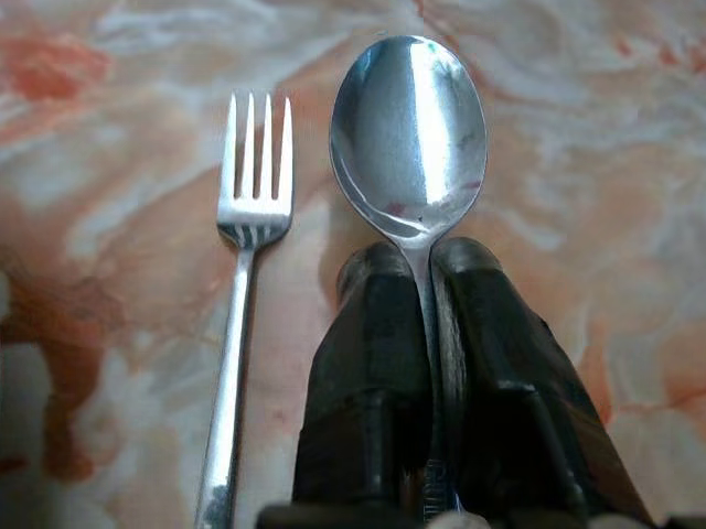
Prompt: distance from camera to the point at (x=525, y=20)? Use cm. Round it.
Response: Approximately 24 cm

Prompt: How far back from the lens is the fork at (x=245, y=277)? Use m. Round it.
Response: Approximately 0.13 m

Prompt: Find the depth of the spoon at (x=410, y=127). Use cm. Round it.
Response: Approximately 11 cm

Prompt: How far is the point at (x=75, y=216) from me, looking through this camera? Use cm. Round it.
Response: Approximately 14 cm

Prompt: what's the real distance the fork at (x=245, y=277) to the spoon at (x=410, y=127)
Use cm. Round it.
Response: Approximately 6 cm

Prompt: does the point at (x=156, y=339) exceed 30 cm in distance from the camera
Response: No

